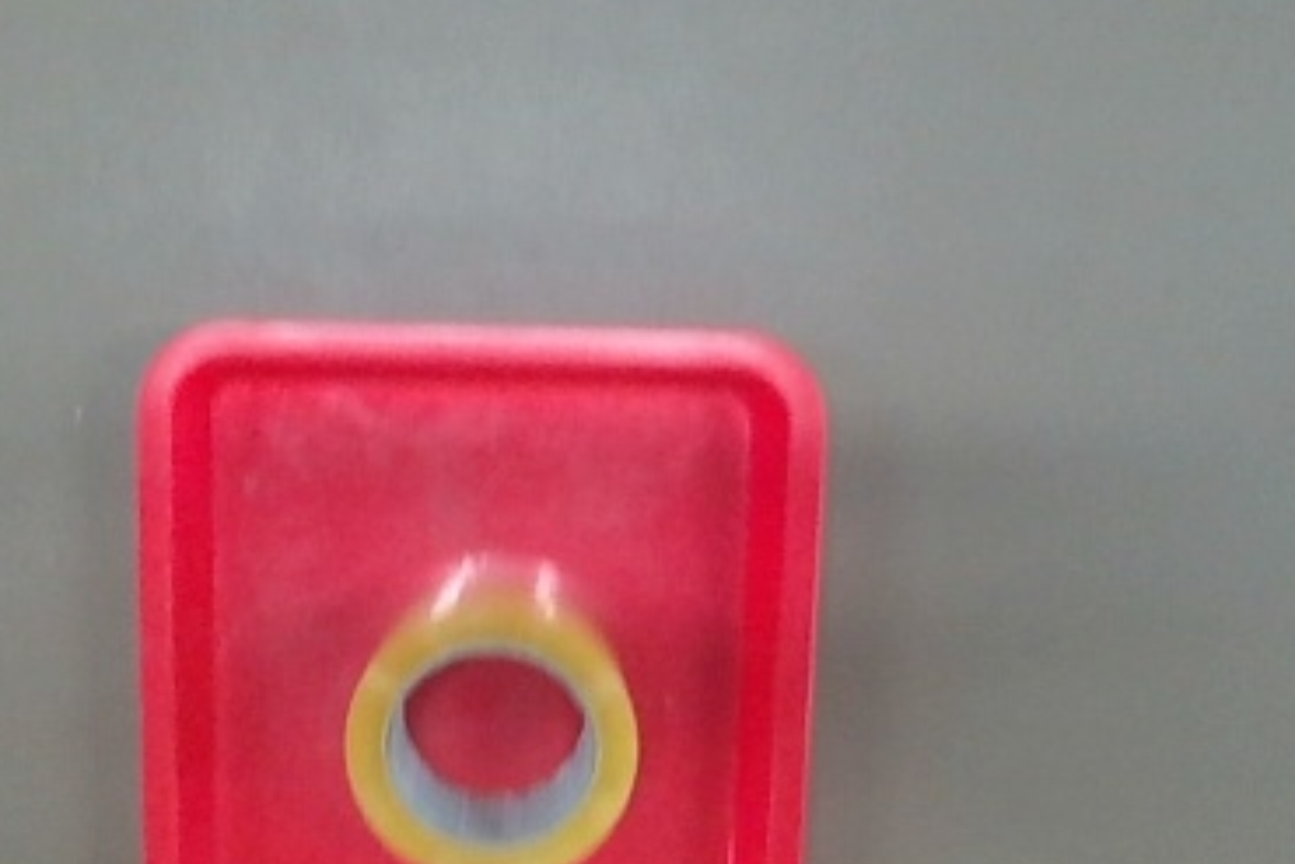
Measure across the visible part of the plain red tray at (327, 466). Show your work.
True span ≈ 26.3 cm
Edges: (145, 716), (806, 738)
Apparent span = √((806 − 145)² + (738 − 716)²) = 661 px
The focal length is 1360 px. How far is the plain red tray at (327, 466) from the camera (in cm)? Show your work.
Distance = focal length × true span ÷ apparent span = 1360 × 26.3 ÷ 661 = 54.1 cm
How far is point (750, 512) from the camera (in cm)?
54.6
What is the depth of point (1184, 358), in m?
0.538
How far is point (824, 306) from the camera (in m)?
0.539
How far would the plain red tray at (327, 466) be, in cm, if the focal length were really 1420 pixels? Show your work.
Distance = focal length × true span ÷ apparent span = 1420 × 26.3 ÷ 661 = 56.5 cm
